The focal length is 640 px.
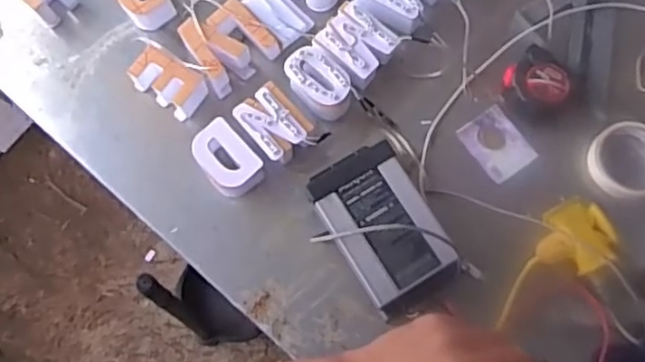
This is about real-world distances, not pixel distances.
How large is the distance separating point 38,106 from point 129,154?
0.153m

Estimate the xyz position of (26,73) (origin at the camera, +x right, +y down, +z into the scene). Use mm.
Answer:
(-400, -145, 864)

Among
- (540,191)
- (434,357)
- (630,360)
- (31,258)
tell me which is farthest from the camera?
(31,258)

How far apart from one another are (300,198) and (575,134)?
344 millimetres

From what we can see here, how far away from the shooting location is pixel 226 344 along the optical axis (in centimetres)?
148.7

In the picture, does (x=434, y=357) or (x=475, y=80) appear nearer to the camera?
(x=434, y=357)

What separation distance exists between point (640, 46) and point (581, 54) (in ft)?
0.259

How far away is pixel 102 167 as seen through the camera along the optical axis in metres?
0.809

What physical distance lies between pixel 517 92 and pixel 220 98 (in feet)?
1.204

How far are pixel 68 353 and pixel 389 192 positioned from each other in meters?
1.075

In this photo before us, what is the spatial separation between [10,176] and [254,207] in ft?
3.462

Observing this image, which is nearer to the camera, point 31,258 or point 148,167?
point 148,167

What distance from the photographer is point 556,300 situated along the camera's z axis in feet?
2.375

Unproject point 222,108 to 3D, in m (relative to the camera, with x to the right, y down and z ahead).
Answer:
(-0.127, -0.093, 0.814)

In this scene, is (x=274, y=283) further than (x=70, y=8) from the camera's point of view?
No

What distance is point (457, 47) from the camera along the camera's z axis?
79.8 centimetres

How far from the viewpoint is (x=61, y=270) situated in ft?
5.019

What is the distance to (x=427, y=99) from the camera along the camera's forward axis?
805 millimetres

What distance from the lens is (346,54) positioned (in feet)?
2.538

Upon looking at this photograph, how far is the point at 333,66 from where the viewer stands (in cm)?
77.2

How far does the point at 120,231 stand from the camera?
153.1 centimetres

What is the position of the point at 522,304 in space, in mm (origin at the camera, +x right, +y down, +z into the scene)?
(227, 140, 734)

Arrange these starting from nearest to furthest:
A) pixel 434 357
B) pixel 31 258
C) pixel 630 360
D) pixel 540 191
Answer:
pixel 434 357 < pixel 630 360 < pixel 540 191 < pixel 31 258
